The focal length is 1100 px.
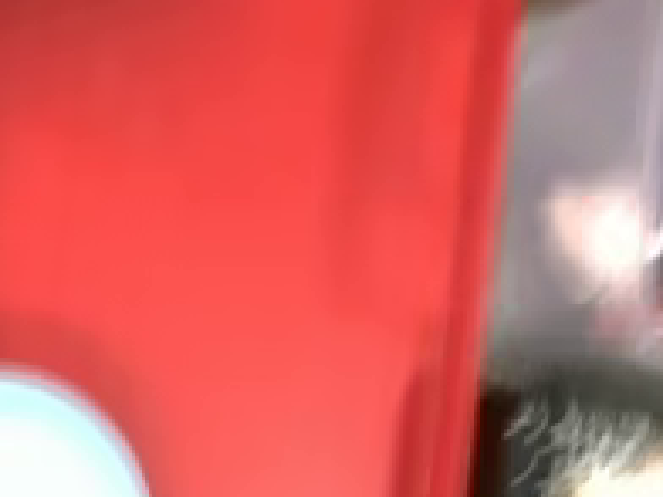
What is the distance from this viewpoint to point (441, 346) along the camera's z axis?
0.523 m

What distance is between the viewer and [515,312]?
54.1cm

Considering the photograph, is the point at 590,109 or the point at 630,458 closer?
the point at 590,109

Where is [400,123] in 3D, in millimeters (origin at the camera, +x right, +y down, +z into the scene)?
(30, -56, 523)

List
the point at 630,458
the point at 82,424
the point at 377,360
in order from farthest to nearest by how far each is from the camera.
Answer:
the point at 630,458 → the point at 377,360 → the point at 82,424

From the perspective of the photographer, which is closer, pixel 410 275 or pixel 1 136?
pixel 1 136

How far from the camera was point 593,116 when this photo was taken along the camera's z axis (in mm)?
518

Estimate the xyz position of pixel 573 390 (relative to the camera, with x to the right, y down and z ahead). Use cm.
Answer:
(12.0, 7.2, 56.3)

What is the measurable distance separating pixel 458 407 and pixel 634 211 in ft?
0.379

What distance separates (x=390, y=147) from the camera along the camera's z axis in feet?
1.695

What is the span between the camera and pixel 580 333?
0.504 metres

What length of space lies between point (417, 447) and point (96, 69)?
22.3 centimetres

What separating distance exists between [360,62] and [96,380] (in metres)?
0.195

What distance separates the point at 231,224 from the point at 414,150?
0.109m

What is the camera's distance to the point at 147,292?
1.411 feet

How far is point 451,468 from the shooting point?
19.72 inches

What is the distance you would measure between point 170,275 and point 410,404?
0.138m

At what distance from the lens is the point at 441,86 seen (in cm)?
54.0

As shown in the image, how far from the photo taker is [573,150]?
529 mm

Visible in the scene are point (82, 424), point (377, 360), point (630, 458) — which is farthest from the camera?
point (630, 458)

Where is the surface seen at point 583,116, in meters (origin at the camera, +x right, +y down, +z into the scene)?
(0.112, -0.058, 0.523)

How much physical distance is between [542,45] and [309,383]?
0.214 meters
